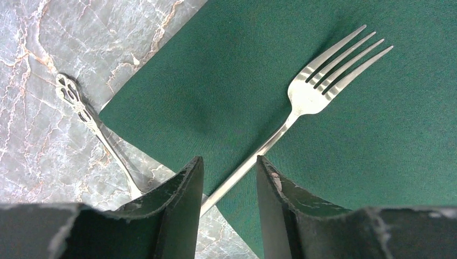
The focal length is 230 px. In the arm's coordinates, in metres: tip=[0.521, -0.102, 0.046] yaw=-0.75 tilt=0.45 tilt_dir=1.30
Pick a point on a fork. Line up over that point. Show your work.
Fork: at (310, 95)
Where the gripper would land: (235, 143)
Error right in the image ≈ 0.046 m
Error up in the image ≈ 0.039 m
Image right, in the arm's axes = (cos(yaw), sin(yaw)) = (cos(-0.75), sin(-0.75)) = (0.732, -0.682)
Image up, in the arm's axes = (-sin(yaw), cos(yaw)) = (0.682, 0.732)
Move = error right × image right + error up × image up = 0.046 × (0.732, -0.682) + 0.039 × (0.682, 0.732) = (0.060, -0.003) m
New position = tip + move = (0.521, -0.102) + (0.060, -0.003) = (0.581, -0.105) m
Distance to move = √(0.060² + (-0.003)²) = 0.060 m
Lined up before the move (within 0.02 m)? 0.060 ≥ 0.02, so no
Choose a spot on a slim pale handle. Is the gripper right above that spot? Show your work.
Slim pale handle: at (240, 172)
Where the gripper would land: (235, 143)
Error right in the image ≈ 0.004 m
Error up in the image ≈ -0.025 m
Image right, in the arm's axes = (cos(yaw), sin(yaw)) = (cos(-0.75), sin(-0.75)) = (0.732, -0.682)
Image up, in the arm's axes = (-sin(yaw), cos(yaw)) = (0.682, 0.732)
Move = error right × image right + error up × image up = 0.004 × (0.732, -0.682) + (-0.025) × (0.682, 0.732) = (-0.014, -0.021) m
New position = tip + move = (0.521, -0.102) + (-0.014, -0.021) = (0.507, -0.123) m
Distance to move = √((-0.014)² + (-0.021)²) = 0.025 m
Lined up (within 0.02 m)? 0.025 ≥ 0.02, so no
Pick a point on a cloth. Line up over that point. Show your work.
Cloth: at (367, 152)
Where the gripper would land: (235, 143)
Error right in the image ≈ 0.089 m
Error up in the image ≈ 0.000 m
Image right, in the arm's axes = (cos(yaw), sin(yaw)) = (cos(-0.75), sin(-0.75)) = (0.732, -0.682)
Image up, in the arm's axes = (-sin(yaw), cos(yaw)) = (0.682, 0.732)
Move = error right × image right + error up × image up = 0.089 × (0.732, -0.682) + 0.000 × (0.682, 0.732) = (0.065, -0.061) m
New position = tip + move = (0.521, -0.102) + (0.065, -0.061) = (0.586, -0.163) m
Distance to move = √(0.065² + (-0.061)²) = 0.089 m
Lined up before the move (within 0.02 m)? 0.089 ≥ 0.02, so no
